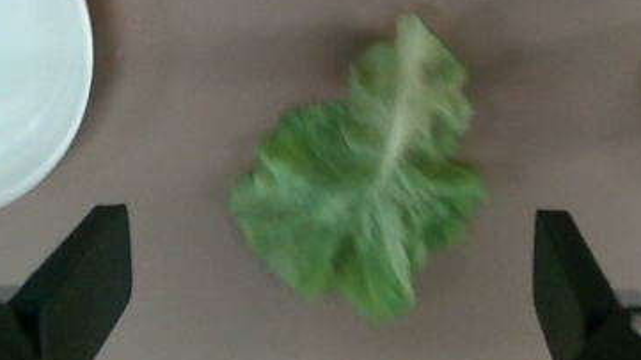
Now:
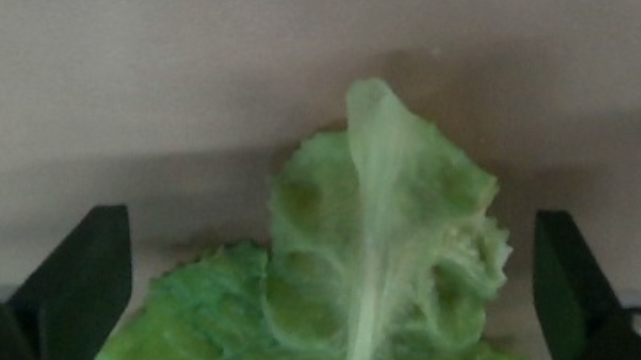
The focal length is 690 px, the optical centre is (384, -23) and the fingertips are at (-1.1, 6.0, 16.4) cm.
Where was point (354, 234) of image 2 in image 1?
[393, 93]
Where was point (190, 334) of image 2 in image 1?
[300, 145]
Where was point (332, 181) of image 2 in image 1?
[385, 67]
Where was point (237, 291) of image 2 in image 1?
[326, 126]
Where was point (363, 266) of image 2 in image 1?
[396, 110]
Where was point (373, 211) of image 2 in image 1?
[405, 80]
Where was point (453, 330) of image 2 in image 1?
[440, 149]
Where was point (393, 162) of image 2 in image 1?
[417, 56]
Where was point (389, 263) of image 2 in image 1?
[410, 109]
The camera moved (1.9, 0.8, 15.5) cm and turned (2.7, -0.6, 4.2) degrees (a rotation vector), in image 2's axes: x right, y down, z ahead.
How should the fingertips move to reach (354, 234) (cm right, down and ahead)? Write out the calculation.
Same point in image 1: (393, 93)
Lens distortion: small
With the camera's turn undone = (393, 93) rotated by (-2.7, 0.6, -4.2) degrees = (410, 125)
Shift in y = 125 − 234 = -109 px
Pixels from centre = 125 − (-23) = 148 px
Depth = (focal length × move down − pixels from centre × move ahead) ÷ shift = (690 × 0.8 − 148 × 15.5) ÷ (-109) = (552 − 2294) ÷ (-109) = -1742 ÷ (-109) = 16.0 cm
Right of the camera = (x − centre x) × depth ÷ focal length = (354 − 384) × 16.0 ÷ 690 = -0.7 cm
Down from the camera = (y − centre y) × depth ÷ focal length = (234 − (-23)) × 16.0 ÷ 690 = 6.0 cm
Offset = (right, down, depth) − fingertips = (-0.7, 6.0, 16.0) − (-1.1, 6.0, 16.4) = (0.4, 0.0, -0.4) cm
Between the fingers? yes
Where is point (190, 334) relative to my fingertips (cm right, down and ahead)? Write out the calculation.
Same point in image 1: (300, 145)
Lens distortion: small
With the camera's turn undone = (300, 145) rotated by (-2.7, 0.6, -4.2) degrees = (320, 185)
Shift in y = 185 − 334 = -149 px
Pixels from centre = 185 − (-23) = 208 px
Depth = (focal length × move down − pixels from centre × move ahead) ÷ shift = (690 × 0.8 − 208 × 15.5) ÷ (-149) = (552 − 3224) ÷ (-149) = -2672 ÷ (-149) = 17.9 cm
Right of the camera ≈ -5.1 cm
Down from the camera ≈ 9.4 cm
Offset = (right, down, depth) − fingertips = (-5.1, 9.4, 17.9) − (-1.1, 6.0, 16.4) = (-4.0, 3.4, 1.5) cm
Between the fingers? no
